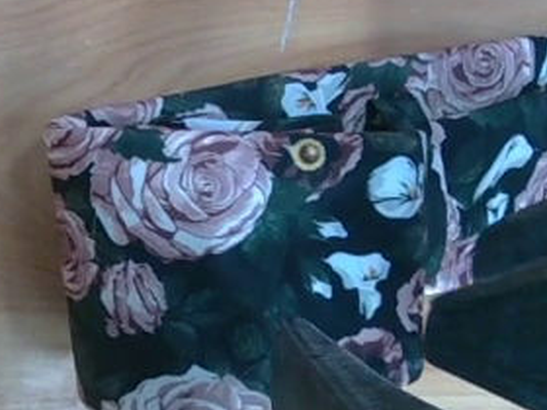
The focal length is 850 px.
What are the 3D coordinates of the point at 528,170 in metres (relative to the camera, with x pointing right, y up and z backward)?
(0.067, 0.009, -0.247)

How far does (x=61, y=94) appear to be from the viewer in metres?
0.18

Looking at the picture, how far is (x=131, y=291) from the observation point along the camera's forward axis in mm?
154

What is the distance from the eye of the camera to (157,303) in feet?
0.51

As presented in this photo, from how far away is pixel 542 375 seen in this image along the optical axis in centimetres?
14.9

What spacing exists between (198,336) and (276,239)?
23 mm

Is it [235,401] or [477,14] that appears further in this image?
[477,14]

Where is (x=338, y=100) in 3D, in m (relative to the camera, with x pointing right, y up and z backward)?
(0.015, 0.025, -0.213)

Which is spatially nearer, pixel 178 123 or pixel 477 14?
pixel 178 123

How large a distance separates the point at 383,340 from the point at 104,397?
5.6cm

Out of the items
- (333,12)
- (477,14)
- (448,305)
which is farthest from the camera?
(477,14)

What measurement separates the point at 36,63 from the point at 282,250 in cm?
7.0

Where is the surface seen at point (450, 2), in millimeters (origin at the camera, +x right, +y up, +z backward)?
(46, 54, -241)

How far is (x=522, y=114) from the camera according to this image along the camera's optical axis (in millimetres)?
243

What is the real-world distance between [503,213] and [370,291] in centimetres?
8.7

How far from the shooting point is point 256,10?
0.686 ft

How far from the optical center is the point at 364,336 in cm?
16.8

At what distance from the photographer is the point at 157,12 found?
195 mm

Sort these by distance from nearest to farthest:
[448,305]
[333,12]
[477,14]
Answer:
[448,305], [333,12], [477,14]

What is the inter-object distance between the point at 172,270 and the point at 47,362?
0.178ft

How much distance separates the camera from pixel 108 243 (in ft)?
0.51

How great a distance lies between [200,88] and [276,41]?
0.02m
